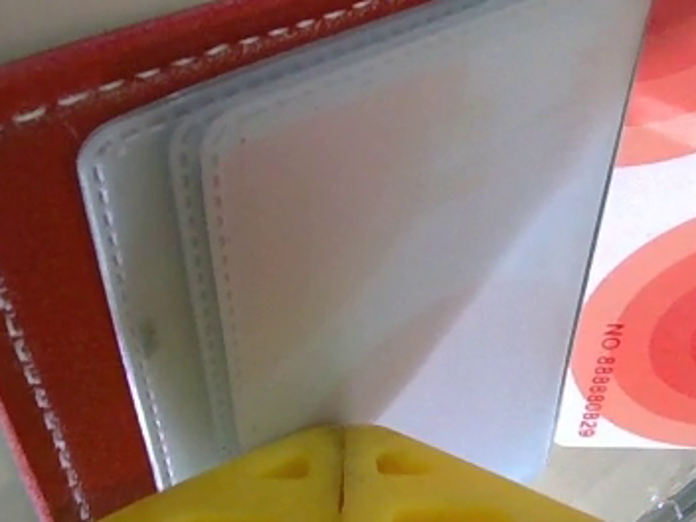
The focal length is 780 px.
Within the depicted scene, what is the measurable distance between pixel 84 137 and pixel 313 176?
0.067ft

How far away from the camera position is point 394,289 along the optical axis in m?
0.085

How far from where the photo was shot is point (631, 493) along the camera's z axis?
0.789ft

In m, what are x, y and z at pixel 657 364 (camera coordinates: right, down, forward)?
(0.048, 0.016, 0.124)

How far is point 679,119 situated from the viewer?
9.4cm

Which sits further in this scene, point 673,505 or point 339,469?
point 673,505

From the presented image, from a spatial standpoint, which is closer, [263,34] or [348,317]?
[263,34]

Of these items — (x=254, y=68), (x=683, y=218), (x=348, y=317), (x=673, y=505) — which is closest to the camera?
(x=254, y=68)

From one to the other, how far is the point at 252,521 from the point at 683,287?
7.2cm

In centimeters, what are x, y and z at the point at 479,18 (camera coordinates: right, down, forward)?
(1.2, -2.2, 7.0)

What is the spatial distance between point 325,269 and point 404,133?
0.015 metres

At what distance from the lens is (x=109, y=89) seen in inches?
2.22

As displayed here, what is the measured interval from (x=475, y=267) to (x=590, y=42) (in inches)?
1.12

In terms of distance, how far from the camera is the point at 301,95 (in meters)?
0.062

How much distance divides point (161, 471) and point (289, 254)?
28 millimetres

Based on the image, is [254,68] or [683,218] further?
[683,218]

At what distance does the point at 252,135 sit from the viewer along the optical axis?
0.062m

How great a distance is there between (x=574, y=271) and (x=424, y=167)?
0.133 feet

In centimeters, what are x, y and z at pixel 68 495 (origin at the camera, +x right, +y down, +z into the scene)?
(-2.8, 2.3, 7.9)

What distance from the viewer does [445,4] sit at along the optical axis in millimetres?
70

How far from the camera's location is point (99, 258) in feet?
0.206

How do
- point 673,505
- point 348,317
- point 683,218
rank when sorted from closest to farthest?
point 348,317 < point 683,218 < point 673,505

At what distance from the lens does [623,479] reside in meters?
0.226
